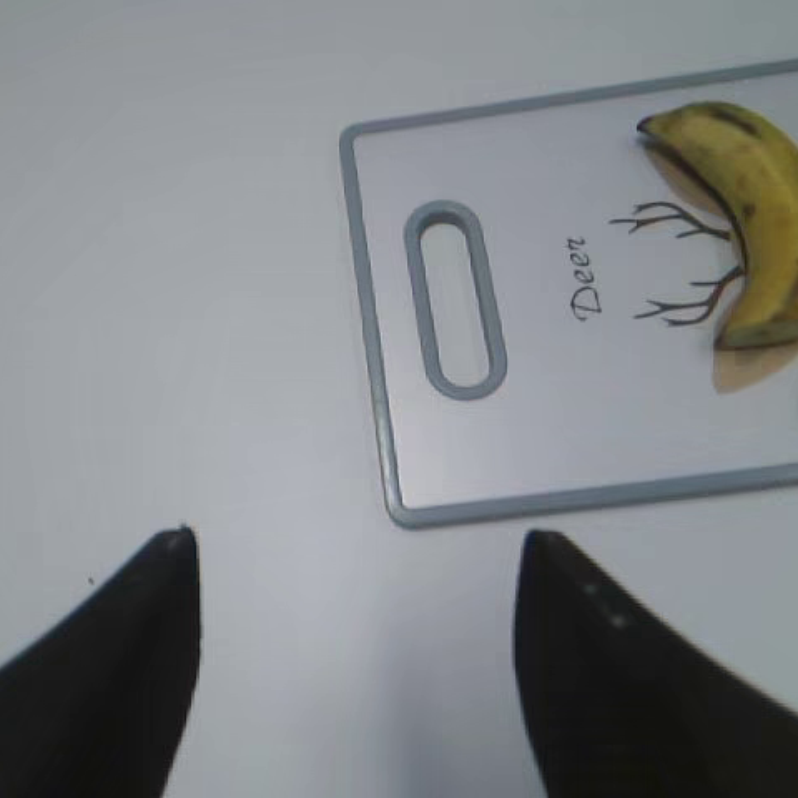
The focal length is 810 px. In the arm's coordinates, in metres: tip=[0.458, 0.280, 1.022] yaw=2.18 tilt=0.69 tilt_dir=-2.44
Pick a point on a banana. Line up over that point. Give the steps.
Banana: pixel (773, 195)
Going straight down, the gripper lands at: (388, 633)
Error right in the image ≈ 0.176 m
Error up in the image ≈ 0.189 m
Image right, in the arm's axes = (cos(yaw), sin(yaw)) = (cos(2.18), sin(2.18)) = (-0.572, 0.820)
Image up, in the arm's axes = (-sin(yaw), cos(yaw)) = (-0.820, -0.572)
Move = error right * image right + error up * image up = 0.176 * (-0.572, 0.820) + 0.189 * (-0.820, -0.572) = (-0.256, 0.036) m
Target = tip + move = (0.458, 0.280) + (-0.256, 0.036) = (0.202, 0.316) m
Length of the move = sqrt((-0.256)^2 + 0.036^2) = 0.259 m
Lined up before the move (within 0.02 m)? 0.259 >= 0.02, so no
